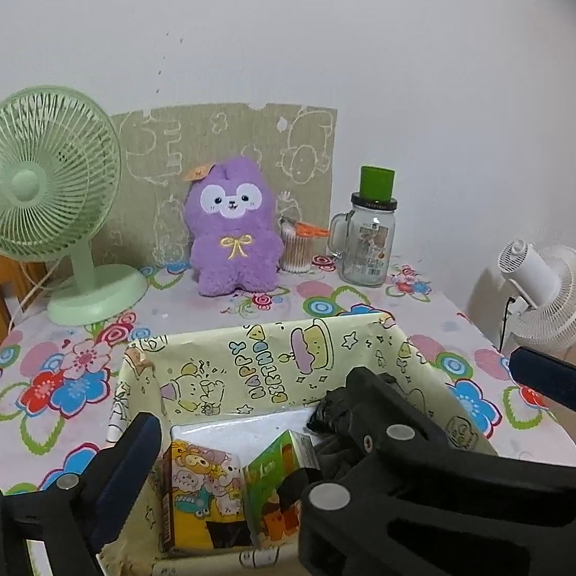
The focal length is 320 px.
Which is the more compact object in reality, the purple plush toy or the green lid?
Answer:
the green lid
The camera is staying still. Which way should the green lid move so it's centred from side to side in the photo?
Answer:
left
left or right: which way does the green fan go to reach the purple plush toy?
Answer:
right
